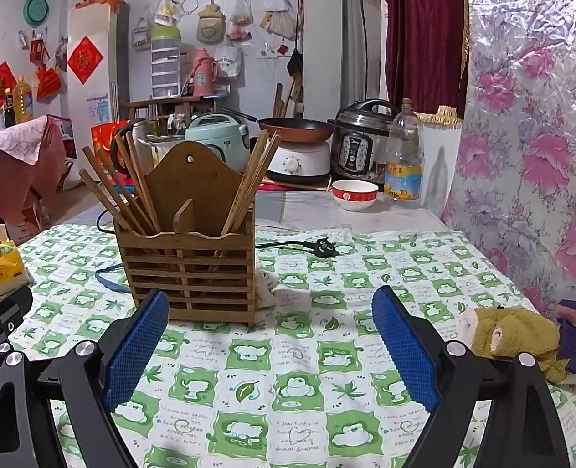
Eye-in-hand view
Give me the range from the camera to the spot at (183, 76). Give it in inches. The spot at (183, 76) sits 73.6 inches from the camera.
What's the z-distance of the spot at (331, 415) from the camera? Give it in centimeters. Seen from the camera, the spot at (331, 415) lies at a depth of 20.0 centimeters.
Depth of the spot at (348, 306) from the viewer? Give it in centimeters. Looking through the camera, the spot at (348, 306) is about 33.9 centimeters away.
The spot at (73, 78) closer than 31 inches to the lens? Nope
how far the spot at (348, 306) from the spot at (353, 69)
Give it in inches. The distance separating the spot at (348, 306) and the spot at (353, 69) is roughly 87.9 inches.
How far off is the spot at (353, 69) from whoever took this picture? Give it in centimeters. From the lens, the spot at (353, 69) is about 198.3 centimeters away.
